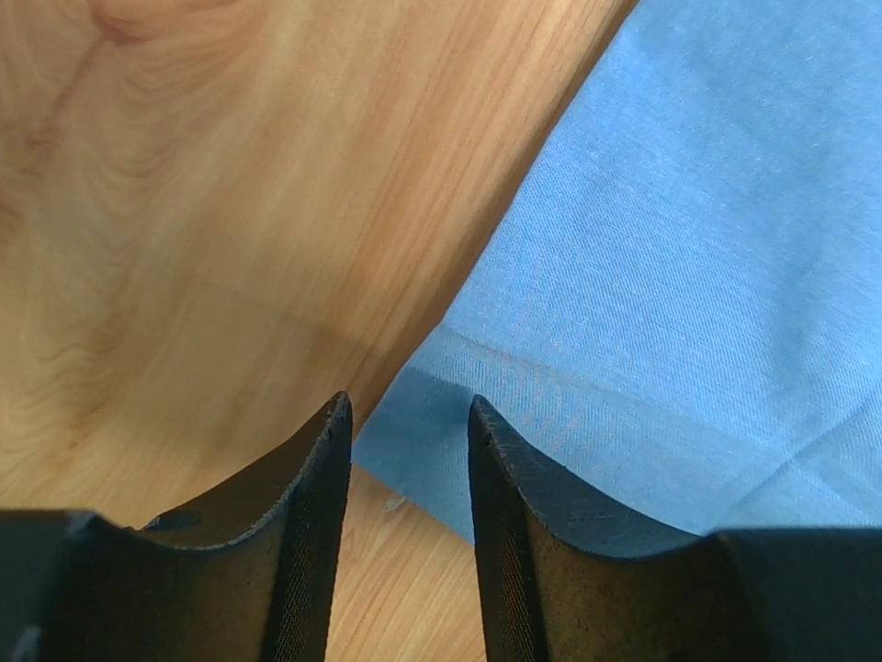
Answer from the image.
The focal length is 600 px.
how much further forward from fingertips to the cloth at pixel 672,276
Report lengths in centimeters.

2.4 centimeters

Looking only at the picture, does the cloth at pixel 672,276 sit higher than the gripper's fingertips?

yes

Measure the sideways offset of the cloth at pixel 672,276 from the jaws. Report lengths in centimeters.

right: 6.4 centimeters

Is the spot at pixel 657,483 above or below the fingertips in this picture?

below

